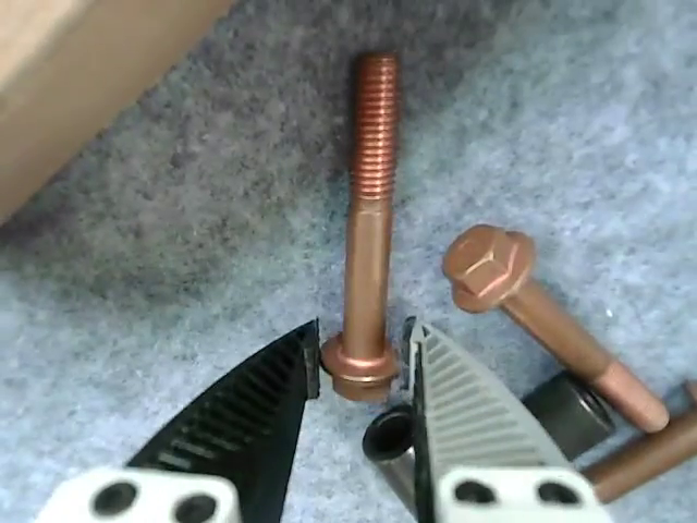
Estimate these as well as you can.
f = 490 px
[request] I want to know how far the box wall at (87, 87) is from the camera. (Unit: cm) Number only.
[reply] 6.4
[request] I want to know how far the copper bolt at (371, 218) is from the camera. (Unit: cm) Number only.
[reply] 10.0
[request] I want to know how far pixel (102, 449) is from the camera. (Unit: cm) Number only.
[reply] 14.1
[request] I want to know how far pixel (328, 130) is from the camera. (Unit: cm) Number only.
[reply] 10.2
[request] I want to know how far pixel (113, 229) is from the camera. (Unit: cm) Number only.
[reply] 11.2
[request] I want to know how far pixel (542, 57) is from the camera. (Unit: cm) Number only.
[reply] 9.5
